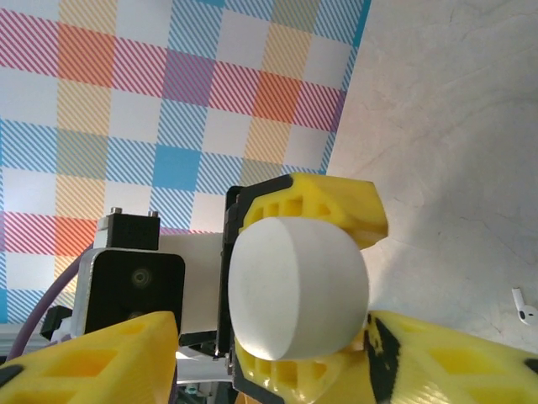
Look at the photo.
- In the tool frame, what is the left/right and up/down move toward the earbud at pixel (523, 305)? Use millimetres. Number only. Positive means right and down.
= +218, +129
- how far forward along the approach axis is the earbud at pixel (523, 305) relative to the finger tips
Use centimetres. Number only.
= 14.5
